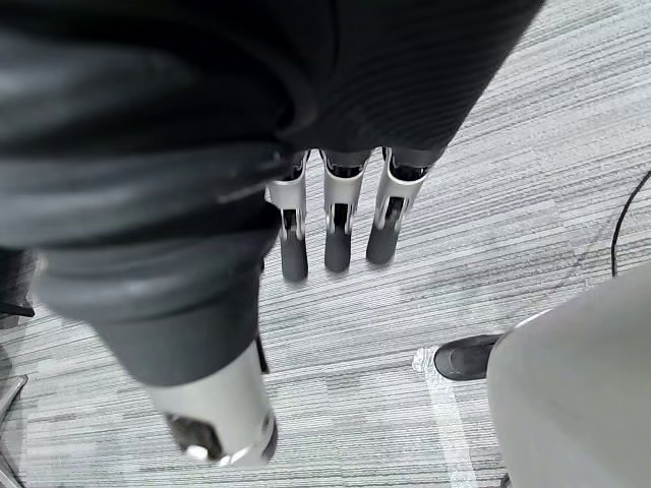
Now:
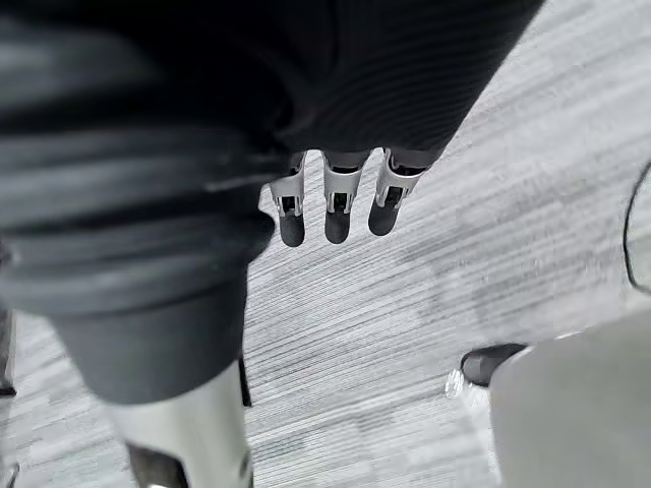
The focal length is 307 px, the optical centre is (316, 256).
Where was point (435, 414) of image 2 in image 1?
[399, 383]
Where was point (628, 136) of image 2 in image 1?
[633, 144]
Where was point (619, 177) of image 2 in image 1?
[617, 182]
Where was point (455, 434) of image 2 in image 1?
[414, 404]
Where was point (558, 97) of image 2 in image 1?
[571, 97]
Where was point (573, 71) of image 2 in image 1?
[590, 74]
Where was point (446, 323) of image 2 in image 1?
[423, 302]
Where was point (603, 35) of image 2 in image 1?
[627, 41]
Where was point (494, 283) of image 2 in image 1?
[476, 270]
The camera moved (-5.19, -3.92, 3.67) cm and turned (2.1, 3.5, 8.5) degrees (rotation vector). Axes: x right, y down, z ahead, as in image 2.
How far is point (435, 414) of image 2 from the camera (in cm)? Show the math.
Match in image 1: (399, 383)
Lens distortion: small
With the camera's turn undone = (399, 383) rotated by (-2.1, -3.5, -8.5) degrees = (399, 382)
Shift in x = 399 − 435 = -36 px
Pixels from centre = 399 − 316 = 83 px
Depth = (focal length × move right − pixels from centre × move ahead) ÷ shift = (307 × (-5.19) − 83 × 3.67) ÷ (-36) = (-1593.33 − 304.61) ÷ (-36) = -1897.94 ÷ (-36) = 52.7 cm
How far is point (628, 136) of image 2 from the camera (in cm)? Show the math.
Match in image 1: (633, 144)
Lens distortion: too large to triangulate
Depth ≈ 47.9 cm
